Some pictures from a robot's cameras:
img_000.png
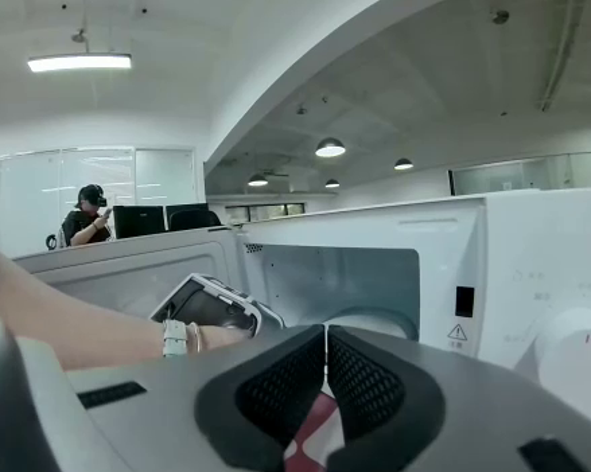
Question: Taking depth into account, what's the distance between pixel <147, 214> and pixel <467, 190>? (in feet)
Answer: Best guess: 21.1 feet.

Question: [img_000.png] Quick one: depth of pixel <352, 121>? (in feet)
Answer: 13.3 feet.

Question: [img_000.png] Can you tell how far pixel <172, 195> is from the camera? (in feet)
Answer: 9.8 feet, roughly.

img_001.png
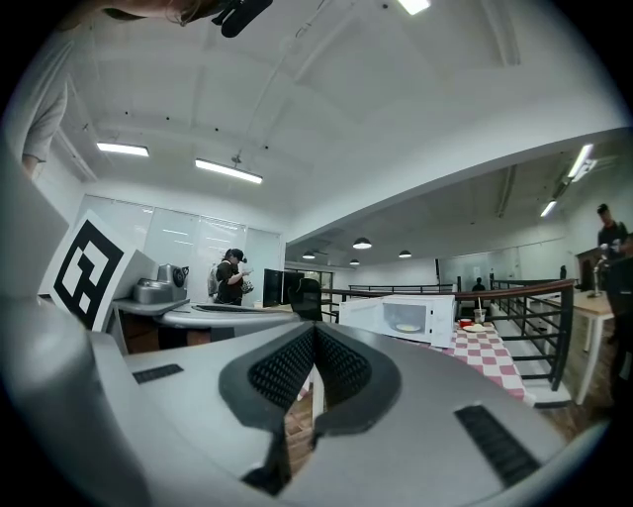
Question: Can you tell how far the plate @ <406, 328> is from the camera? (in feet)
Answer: I'd estimate 2.7 feet.

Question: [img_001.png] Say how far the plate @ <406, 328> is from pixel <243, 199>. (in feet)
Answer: approx 13.1 feet

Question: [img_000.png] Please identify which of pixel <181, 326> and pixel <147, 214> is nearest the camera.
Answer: Pretty sure it's pixel <181, 326>.

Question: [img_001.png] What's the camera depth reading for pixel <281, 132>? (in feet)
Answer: It's 7.7 feet away.

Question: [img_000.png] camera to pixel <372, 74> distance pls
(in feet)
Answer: That's 8.5 feet.

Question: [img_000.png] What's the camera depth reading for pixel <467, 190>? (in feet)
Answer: Looks like 13.8 feet.

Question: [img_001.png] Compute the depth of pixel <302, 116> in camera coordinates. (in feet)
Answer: About 6.8 feet from the camera.

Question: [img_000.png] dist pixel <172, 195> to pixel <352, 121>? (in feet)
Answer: About 12.6 feet apart.

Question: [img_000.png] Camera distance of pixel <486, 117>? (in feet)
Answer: I'd estimate 10.0 feet.

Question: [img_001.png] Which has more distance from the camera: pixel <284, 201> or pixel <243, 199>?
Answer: The more distant is pixel <284, 201>.

